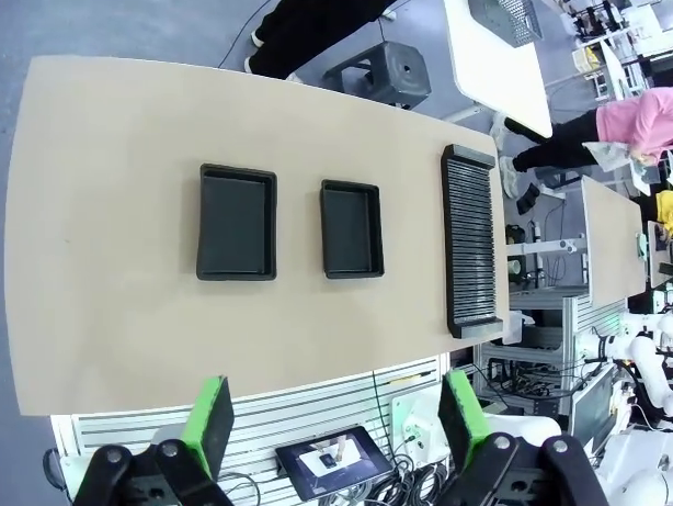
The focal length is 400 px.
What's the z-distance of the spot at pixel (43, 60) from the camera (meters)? It's roughly 0.483 m from the lens.
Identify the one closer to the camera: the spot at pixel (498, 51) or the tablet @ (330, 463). The tablet @ (330, 463) is nearer the lens.
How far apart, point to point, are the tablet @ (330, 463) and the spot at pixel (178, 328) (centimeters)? Roughly 47.8 cm.
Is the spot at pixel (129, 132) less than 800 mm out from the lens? yes
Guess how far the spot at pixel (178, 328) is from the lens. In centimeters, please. 60.5 cm or so.
